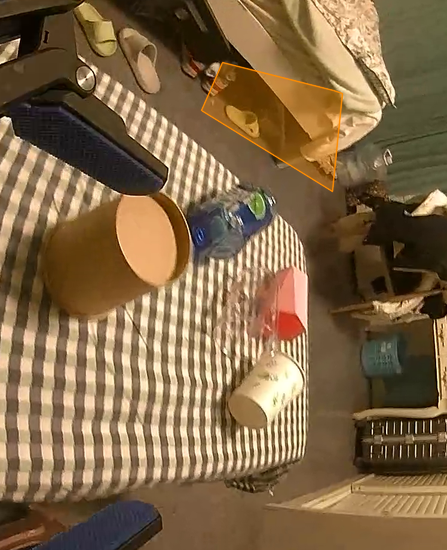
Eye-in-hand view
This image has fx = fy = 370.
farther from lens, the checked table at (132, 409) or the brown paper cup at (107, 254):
checked table
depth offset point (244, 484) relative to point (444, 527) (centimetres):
-18.3
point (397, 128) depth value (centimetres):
331.3
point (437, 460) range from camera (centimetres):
174.0
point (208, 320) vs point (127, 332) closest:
point (127, 332)
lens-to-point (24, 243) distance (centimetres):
25.1
